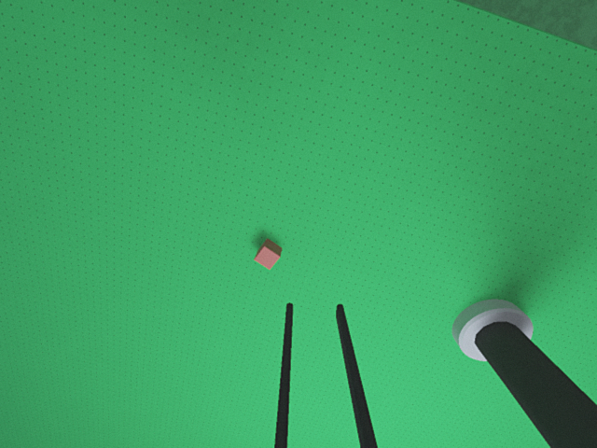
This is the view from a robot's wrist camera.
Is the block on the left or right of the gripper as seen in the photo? left
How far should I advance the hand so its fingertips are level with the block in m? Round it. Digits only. 0.14
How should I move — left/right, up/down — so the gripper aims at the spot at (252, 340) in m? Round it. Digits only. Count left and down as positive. (0.08, 0.19)
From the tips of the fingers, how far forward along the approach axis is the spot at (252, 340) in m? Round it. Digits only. 0.16
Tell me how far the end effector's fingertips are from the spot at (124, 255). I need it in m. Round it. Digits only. 0.29
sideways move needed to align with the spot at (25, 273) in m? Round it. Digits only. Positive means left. 0.39
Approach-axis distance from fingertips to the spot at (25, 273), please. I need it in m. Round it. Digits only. 0.17
